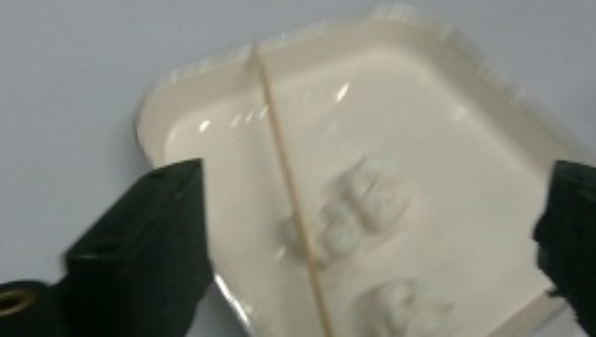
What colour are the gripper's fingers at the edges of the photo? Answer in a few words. Black
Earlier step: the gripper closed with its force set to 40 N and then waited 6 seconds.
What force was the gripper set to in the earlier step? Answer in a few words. 40 N
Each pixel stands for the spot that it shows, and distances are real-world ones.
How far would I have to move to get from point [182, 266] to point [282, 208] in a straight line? 0.106 m
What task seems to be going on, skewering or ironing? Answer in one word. Skewering
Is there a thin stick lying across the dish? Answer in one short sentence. Yes, a thin stick lies across the dish.
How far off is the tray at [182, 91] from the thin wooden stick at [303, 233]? 0.074 m
